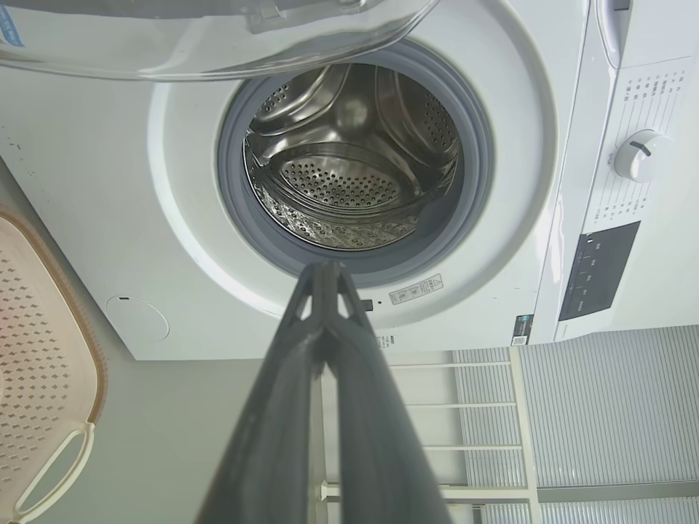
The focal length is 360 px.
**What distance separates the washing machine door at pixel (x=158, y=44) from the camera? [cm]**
35.4 centimetres

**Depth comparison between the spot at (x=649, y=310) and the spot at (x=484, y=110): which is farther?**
the spot at (x=649, y=310)

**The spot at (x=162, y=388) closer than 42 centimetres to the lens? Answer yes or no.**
no

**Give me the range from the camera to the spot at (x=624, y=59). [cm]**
35.0 centimetres

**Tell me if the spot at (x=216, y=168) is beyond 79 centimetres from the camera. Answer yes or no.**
no

